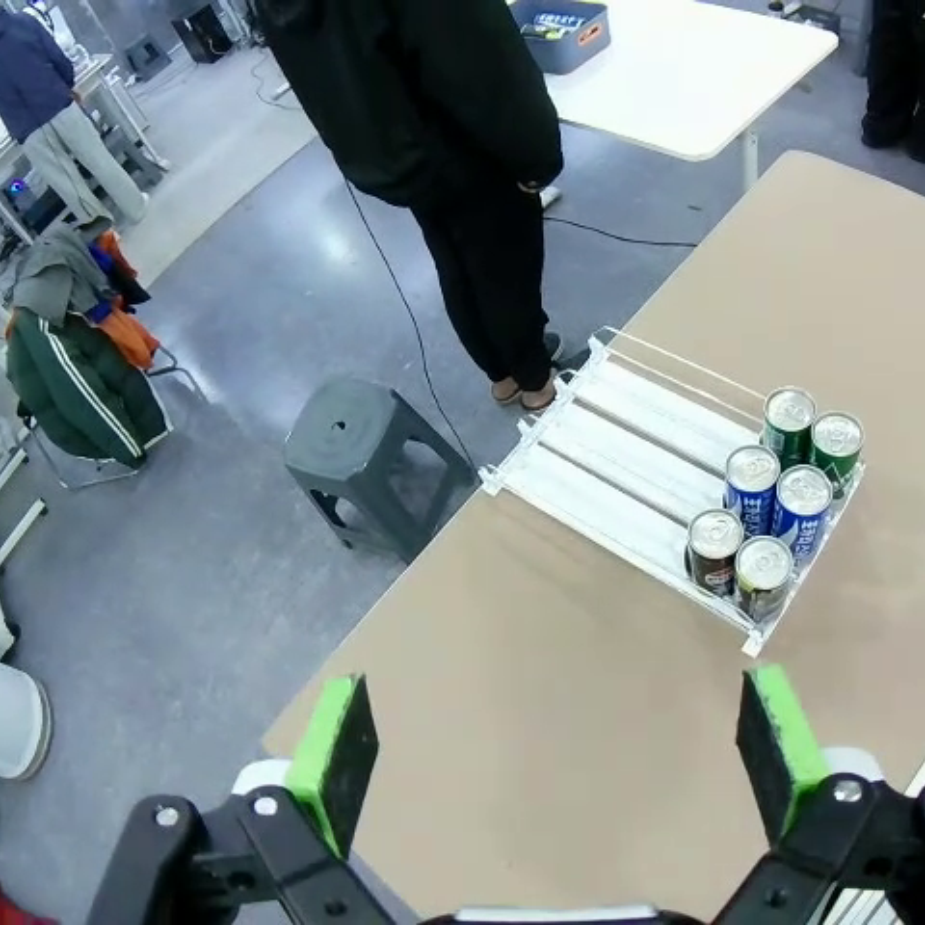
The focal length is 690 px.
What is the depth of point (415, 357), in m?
2.212
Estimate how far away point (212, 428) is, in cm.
225.4
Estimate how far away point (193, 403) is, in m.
2.349
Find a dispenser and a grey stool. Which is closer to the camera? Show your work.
Dispenser: pixel (604, 434), depth ≈ 84.1 cm
Grey stool: pixel (370, 453), depth ≈ 150.4 cm
Depths: 84.1 < 150.4
Closer to the camera: dispenser
